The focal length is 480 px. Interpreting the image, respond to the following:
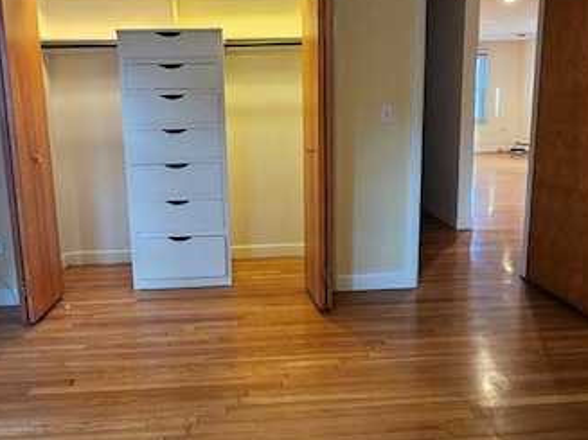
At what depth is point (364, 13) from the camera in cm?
270

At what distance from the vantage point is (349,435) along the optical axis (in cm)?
184

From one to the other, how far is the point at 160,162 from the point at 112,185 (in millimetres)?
734

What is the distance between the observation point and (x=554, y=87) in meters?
2.78

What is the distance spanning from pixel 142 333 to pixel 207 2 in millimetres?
2295

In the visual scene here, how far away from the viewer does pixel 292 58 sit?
3.38 metres

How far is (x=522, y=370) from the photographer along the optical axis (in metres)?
2.27

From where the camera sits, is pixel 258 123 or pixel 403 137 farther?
pixel 258 123

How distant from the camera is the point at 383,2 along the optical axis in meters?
2.70

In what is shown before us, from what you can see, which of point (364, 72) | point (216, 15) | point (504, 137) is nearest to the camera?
point (364, 72)

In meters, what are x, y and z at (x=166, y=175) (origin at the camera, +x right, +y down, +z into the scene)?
(-0.81, -0.30, 2.97)

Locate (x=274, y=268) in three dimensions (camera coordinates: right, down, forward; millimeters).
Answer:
(-154, 324, 3496)

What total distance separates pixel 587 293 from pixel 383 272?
3.58 feet

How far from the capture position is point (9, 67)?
7.49ft

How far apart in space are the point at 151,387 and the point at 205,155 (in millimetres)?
1418

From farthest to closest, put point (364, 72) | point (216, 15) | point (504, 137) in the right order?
point (504, 137), point (216, 15), point (364, 72)

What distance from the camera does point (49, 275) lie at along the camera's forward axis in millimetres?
2807

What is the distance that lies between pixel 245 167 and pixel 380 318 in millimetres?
1484

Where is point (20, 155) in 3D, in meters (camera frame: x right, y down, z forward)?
(-1.44, -0.35, 2.41)

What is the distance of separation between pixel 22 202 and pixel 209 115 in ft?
3.78

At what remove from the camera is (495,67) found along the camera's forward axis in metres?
9.58

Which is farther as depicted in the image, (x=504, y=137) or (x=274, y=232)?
(x=504, y=137)
